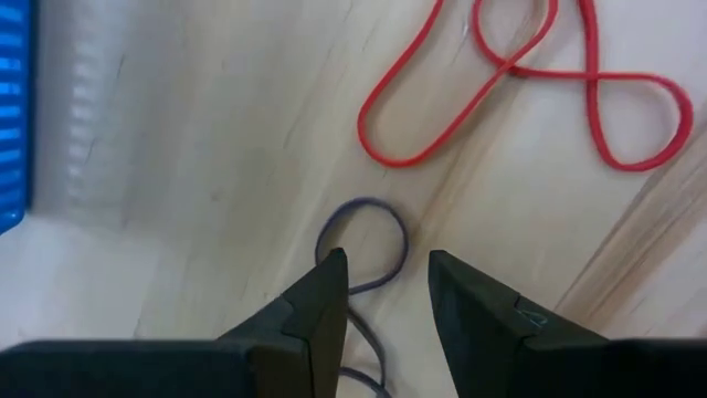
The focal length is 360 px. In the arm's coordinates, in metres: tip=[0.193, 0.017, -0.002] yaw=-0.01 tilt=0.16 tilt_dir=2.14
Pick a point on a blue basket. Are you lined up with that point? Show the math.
Blue basket: pixel (18, 156)
Going straight down, the gripper lands at: (389, 251)
Error right in the picture ≈ -0.120 m
Error up in the picture ≈ 0.033 m
Picture right, in the arm's axes = (cos(yaw), sin(yaw)) = (cos(-0.01), sin(-0.01)) = (1.000, -0.010)
Picture up, in the arm's axes = (-sin(yaw), cos(yaw)) = (0.010, 1.000)
Move = error right × picture right + error up × picture up = -0.120 × (1.000, -0.010) + 0.033 × (0.010, 1.000) = (-0.120, 0.034) m
Target = tip + move = (0.193, 0.017) + (-0.120, 0.034) = (0.073, 0.051) m
Length of the move = √((-0.120)² + 0.034²) = 0.125 m
Lined up (within 0.02 m)? 0.125 ≥ 0.02, so no
